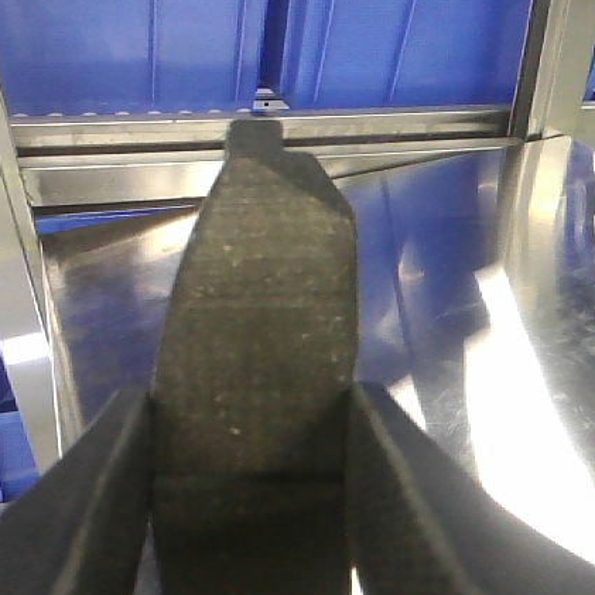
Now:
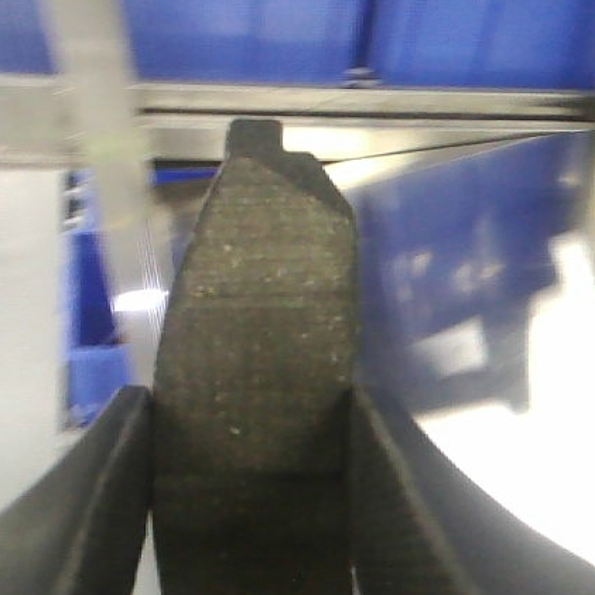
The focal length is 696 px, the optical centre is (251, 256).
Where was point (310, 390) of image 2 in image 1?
moved
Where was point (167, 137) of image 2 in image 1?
[54, 181]
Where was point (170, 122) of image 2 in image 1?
[58, 162]
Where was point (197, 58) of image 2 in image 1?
[88, 88]
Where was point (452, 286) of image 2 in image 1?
[375, 336]
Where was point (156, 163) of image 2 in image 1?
[42, 210]
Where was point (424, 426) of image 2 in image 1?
hidden
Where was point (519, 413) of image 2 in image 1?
hidden
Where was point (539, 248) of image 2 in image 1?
[463, 284]
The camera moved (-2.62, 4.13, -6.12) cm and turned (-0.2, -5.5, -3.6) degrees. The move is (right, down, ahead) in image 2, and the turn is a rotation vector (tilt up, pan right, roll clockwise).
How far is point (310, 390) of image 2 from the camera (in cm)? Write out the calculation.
In image 1: it moved, so can't triangulate
Depth by eye ≈ 11.1 cm
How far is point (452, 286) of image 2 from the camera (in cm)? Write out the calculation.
In image 1: (375, 336)
Lens distortion: small
Corrected for the turn = (375, 336) rotated by (0.2, 5.5, 3.6) degrees = (440, 345)
Disparity in y = 345 − 286 = 59 px
Pixels from centre = 345 − 256 = 89 px
Depth = (focal length × move down − pixels from centre × move ahead) ÷ disparity = (696 × 4.13 − 89 × (-6.12)) ÷ 59 = (2874.48 − (-544.68)) ÷ 59 = 3419.16 ÷ 59 = 58.0 cm
